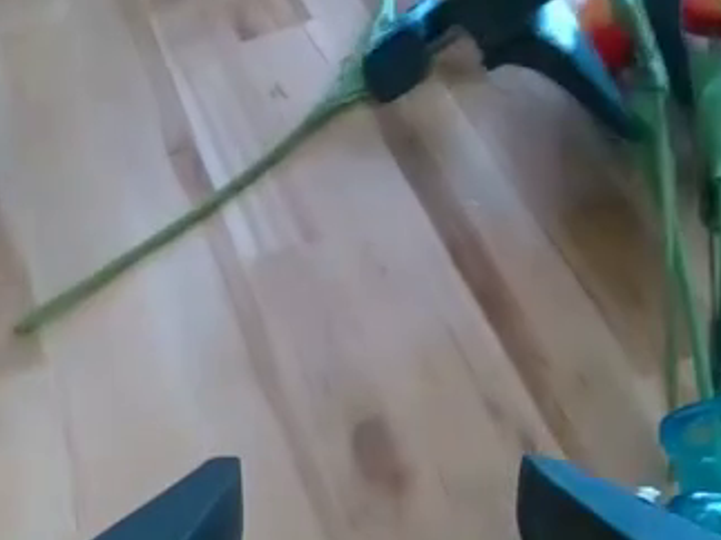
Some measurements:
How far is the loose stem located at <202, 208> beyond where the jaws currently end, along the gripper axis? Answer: 259 millimeters.
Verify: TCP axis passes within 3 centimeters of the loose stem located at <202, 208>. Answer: Nope.
